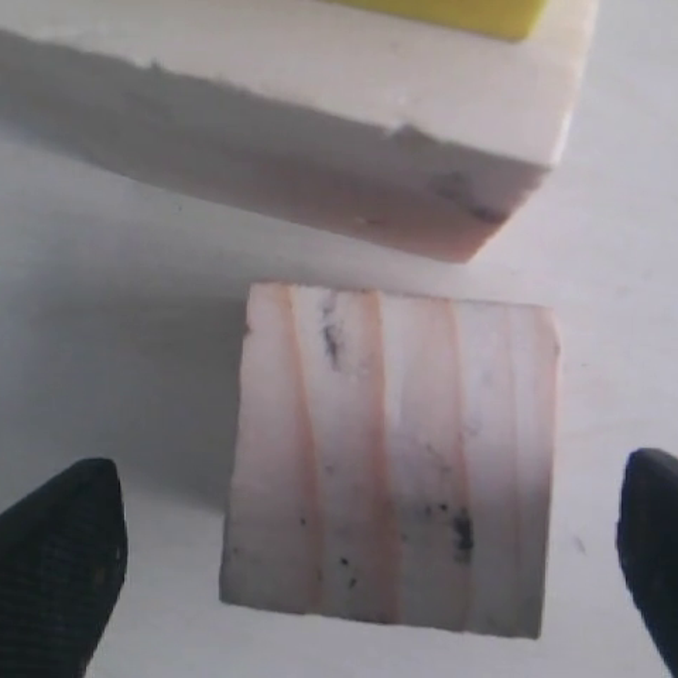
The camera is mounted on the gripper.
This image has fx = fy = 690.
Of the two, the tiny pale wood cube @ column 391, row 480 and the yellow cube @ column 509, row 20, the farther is the tiny pale wood cube.
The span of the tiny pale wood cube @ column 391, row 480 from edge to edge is 4.8 cm.
